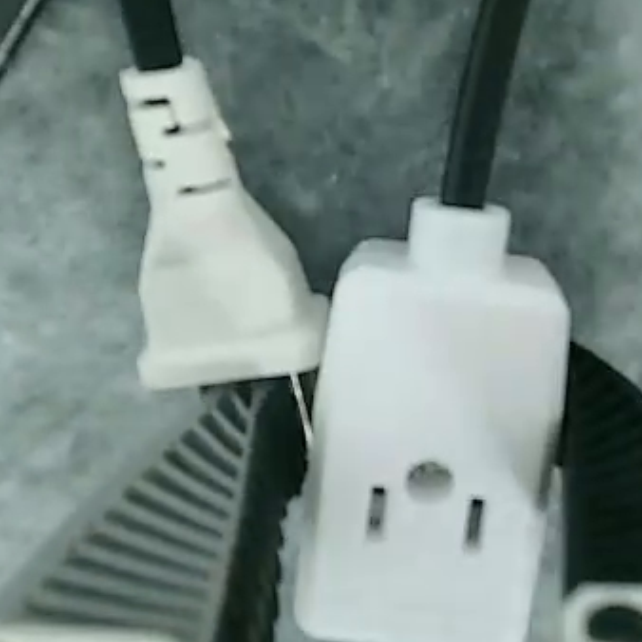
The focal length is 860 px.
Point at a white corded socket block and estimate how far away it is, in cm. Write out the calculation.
Location: (439, 392)
Edge pixels: (314, 412), (555, 441)
Size in pixels = √((555 - 314)² + (441 - 412)²) = 243 px
Physical size ≈ 3.1 cm
Depth = focal length · physical size / size in pixels = 860 · 3.1 / 243 = 11.0 cm
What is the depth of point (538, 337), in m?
0.107
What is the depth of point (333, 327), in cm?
10.8
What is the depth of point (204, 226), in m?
0.113
